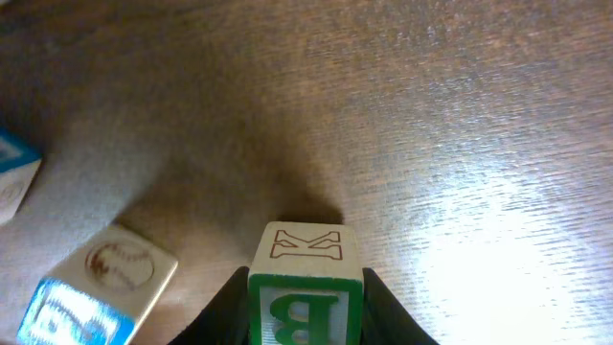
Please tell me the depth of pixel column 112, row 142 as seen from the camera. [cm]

About 10.4 centimetres

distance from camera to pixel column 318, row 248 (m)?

About 0.087 metres

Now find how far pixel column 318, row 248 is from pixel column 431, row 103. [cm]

About 5.6 centimetres

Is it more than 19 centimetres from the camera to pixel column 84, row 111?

No

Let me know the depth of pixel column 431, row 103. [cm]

About 9.6 centimetres

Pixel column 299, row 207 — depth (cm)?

About 10.8 centimetres

